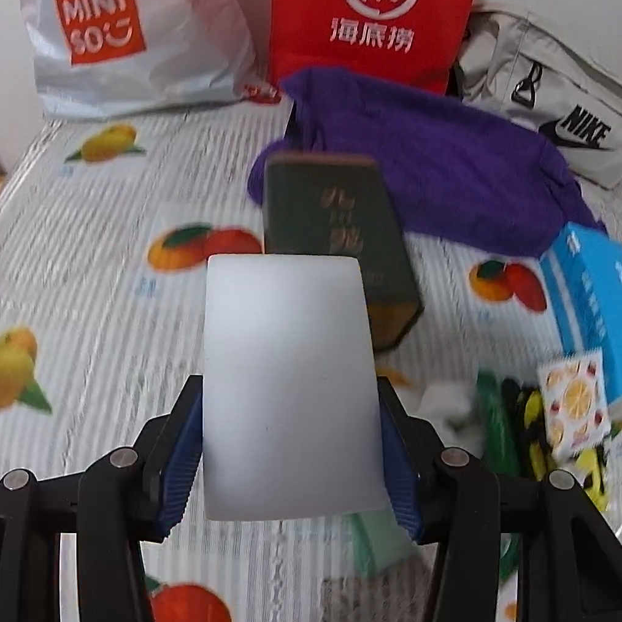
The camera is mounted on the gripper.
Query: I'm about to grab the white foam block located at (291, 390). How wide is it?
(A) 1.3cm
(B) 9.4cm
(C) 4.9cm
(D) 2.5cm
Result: C
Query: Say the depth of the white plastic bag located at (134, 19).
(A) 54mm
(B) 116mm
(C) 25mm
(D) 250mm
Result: D
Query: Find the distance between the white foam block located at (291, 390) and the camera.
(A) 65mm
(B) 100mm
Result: B
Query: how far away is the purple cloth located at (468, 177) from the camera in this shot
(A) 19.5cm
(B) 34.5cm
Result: B
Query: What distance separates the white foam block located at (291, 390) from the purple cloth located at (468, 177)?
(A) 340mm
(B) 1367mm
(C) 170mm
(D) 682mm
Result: A
